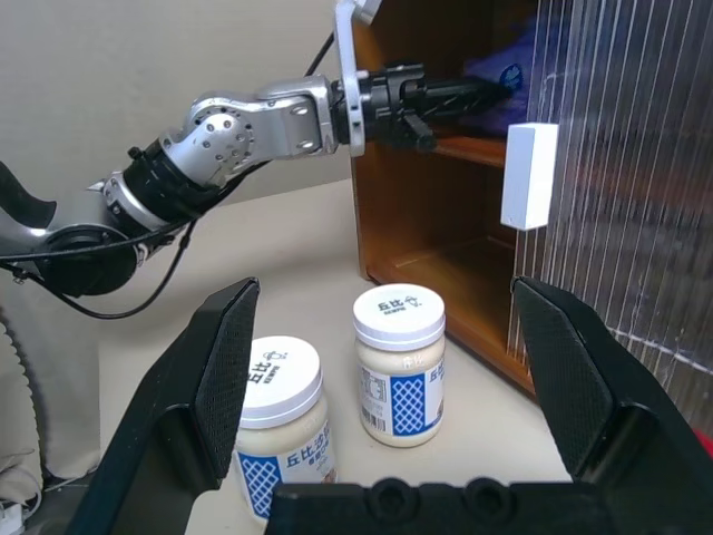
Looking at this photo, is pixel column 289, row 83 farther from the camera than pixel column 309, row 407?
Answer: yes
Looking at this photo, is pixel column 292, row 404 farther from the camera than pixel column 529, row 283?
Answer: yes
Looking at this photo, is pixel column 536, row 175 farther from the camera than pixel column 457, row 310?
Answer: no
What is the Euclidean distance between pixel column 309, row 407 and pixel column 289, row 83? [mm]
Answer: 226mm
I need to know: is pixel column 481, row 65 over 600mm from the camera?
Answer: no
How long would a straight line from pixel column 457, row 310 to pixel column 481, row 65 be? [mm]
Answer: 194mm
